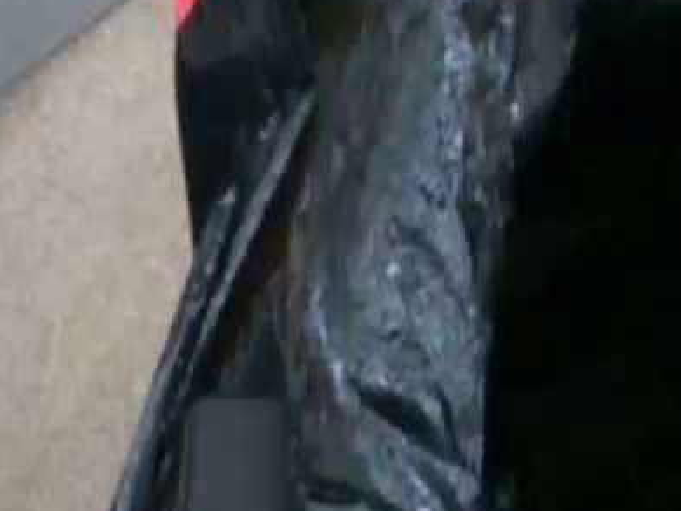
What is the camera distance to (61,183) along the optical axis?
0.62 meters

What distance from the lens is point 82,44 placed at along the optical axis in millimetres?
705

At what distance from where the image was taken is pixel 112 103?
2.235 feet

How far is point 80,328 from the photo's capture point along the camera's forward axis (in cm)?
56.1

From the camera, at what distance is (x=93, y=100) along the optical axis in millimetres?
676

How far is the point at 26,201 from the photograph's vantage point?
60.1 centimetres

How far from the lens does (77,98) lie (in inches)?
26.42

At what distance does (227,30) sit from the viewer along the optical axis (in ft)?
0.55

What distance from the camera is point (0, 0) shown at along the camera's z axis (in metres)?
0.60
